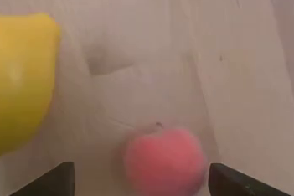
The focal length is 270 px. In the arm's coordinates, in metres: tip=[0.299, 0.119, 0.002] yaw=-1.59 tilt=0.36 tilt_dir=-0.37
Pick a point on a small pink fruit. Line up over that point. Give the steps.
Small pink fruit: at (163, 166)
Going straight down, the gripper lands at: (146, 175)
Offset right in the picture ≈ 0.007 m
Offset up in the picture ≈ 0.004 m
Picture right, in the arm's axes = (cos(yaw), sin(yaw)) = (cos(-1.59), sin(-1.59)) = (-0.019, -1.000)
Picture up, in the arm's axes = (-sin(yaw), cos(yaw)) = (1.000, -0.019)
Move = offset right · picture right + offset up · picture up = 0.007 · (-0.019, -1.000) + 0.004 · (1.000, -0.019) = (0.004, -0.007) m
Target = tip + move = (0.299, 0.119) + (0.004, -0.007) = (0.303, 0.112) m
Length of the move = √(0.004² + (-0.007)²) = 0.008 m
Lined up before moving (within 0.02 m)? 0.008 < 0.02, so yes
